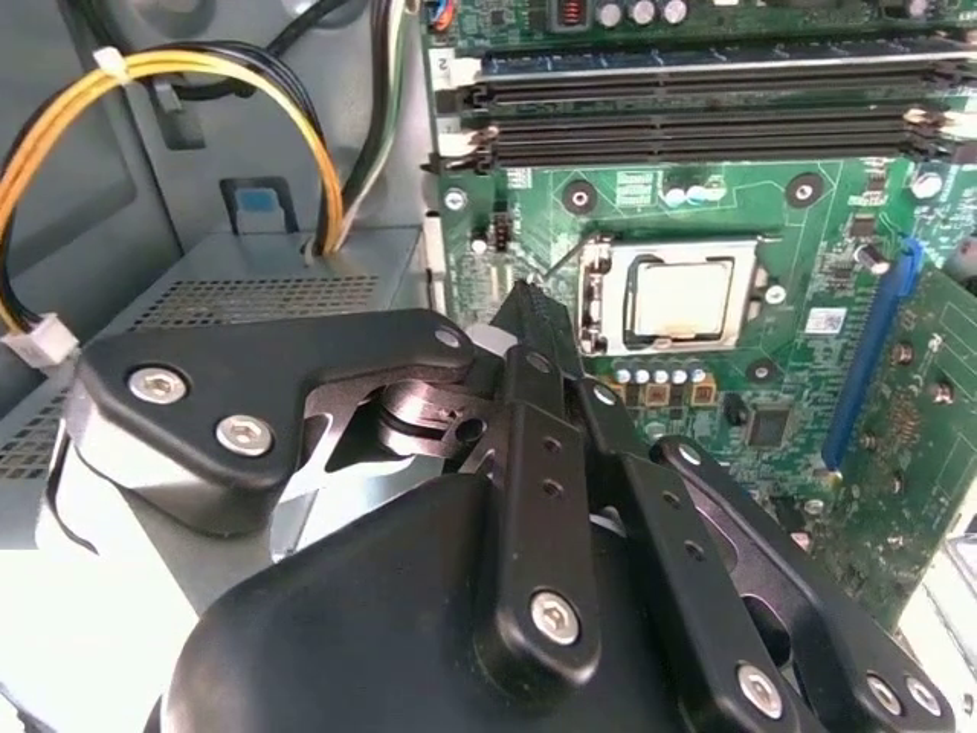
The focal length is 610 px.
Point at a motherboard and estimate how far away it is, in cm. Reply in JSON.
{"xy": [735, 179], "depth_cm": 20.5}
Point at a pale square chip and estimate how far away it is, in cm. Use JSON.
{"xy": [680, 298], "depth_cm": 22.4}
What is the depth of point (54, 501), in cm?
8.0
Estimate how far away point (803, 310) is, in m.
0.231
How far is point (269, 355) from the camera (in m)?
0.089
